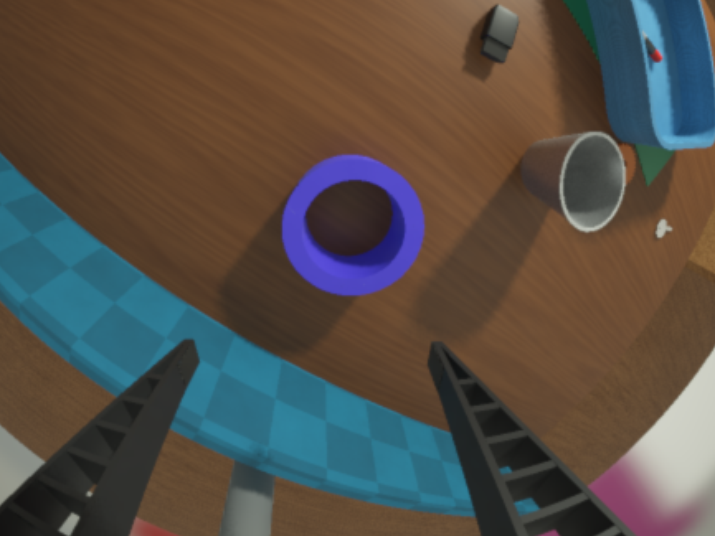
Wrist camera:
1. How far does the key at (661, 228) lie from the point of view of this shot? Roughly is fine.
It's roughly 13 inches from the lens.
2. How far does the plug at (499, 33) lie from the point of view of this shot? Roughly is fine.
It's roughly 8 inches from the lens.
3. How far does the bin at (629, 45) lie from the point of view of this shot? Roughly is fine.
It's roughly 7 inches from the lens.
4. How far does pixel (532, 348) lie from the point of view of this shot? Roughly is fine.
It's roughly 14 inches from the lens.
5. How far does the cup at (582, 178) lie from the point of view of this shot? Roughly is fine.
It's roughly 10 inches from the lens.
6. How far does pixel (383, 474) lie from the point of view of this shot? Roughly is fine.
It's roughly 11 inches from the lens.
